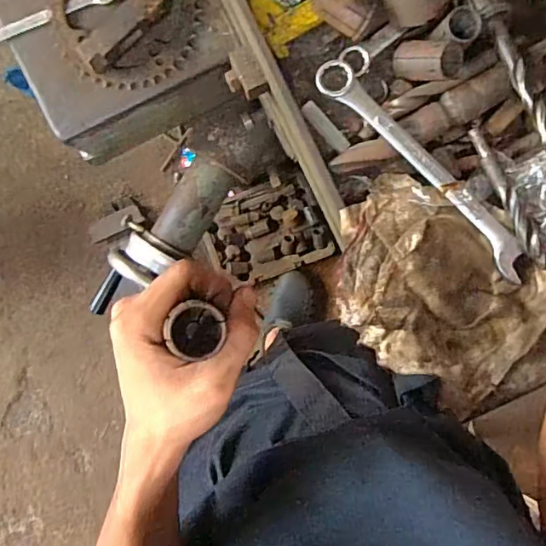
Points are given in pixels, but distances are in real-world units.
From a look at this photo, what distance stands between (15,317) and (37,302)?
3.03 inches

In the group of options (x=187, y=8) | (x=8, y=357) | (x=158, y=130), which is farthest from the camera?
(x=8, y=357)

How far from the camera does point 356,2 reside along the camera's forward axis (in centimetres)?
43.6

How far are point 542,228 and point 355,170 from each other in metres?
0.168

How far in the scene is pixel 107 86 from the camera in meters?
0.536

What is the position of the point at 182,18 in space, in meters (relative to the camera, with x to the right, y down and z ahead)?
(-0.093, -0.263, 0.530)

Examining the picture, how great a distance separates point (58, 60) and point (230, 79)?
191 mm

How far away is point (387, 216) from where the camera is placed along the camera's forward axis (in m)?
0.448

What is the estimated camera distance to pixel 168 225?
0.737 metres

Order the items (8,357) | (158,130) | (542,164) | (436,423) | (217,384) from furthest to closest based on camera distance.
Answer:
1. (8,357)
2. (158,130)
3. (542,164)
4. (436,423)
5. (217,384)

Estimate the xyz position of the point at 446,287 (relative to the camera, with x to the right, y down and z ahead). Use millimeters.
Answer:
(151, 13, 444)

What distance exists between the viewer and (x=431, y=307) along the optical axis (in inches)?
17.72

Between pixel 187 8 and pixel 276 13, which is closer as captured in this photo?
pixel 276 13

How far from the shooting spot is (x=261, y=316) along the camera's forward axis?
4.558ft

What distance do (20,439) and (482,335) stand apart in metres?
1.369

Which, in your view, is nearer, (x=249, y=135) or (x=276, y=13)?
(x=276, y=13)

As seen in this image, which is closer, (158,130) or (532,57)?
(532,57)

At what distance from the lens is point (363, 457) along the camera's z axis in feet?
1.149

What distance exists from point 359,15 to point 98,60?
10.28 inches

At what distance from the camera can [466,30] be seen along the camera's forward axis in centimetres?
43.5

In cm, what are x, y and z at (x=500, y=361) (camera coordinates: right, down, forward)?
(20.9, 8.2, 46.9)

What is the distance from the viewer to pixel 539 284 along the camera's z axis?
44.5 cm

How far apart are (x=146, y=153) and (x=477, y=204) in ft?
3.682
